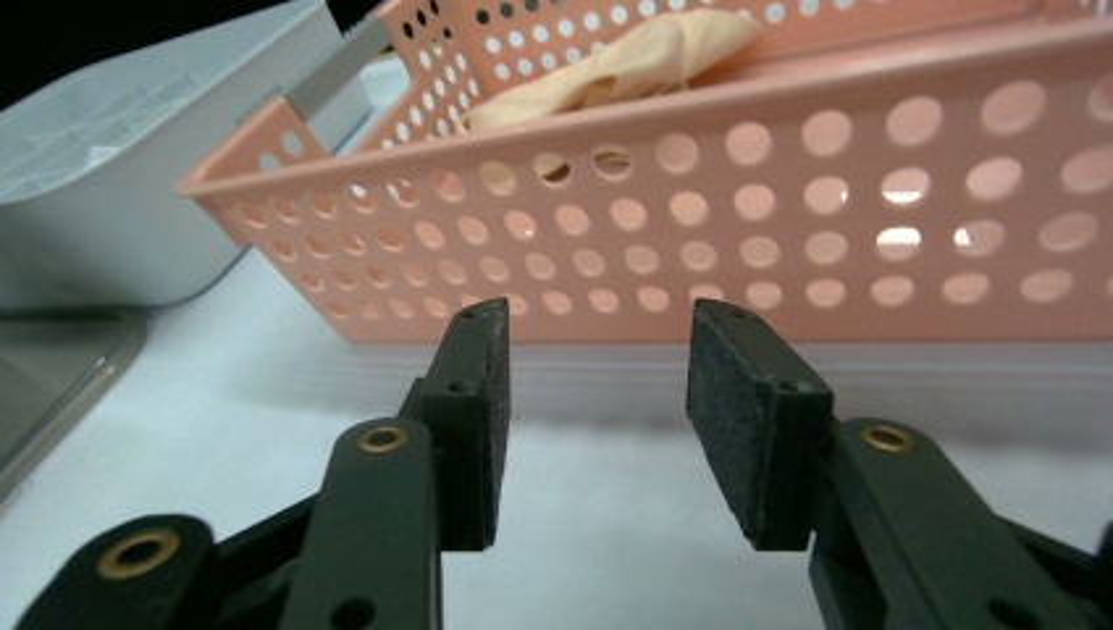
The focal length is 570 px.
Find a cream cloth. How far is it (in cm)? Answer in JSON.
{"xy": [678, 43], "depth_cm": 25.3}
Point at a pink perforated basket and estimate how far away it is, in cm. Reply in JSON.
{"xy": [864, 190], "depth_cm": 12.0}
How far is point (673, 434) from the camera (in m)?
0.16
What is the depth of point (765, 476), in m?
0.07
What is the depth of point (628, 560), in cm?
13.9
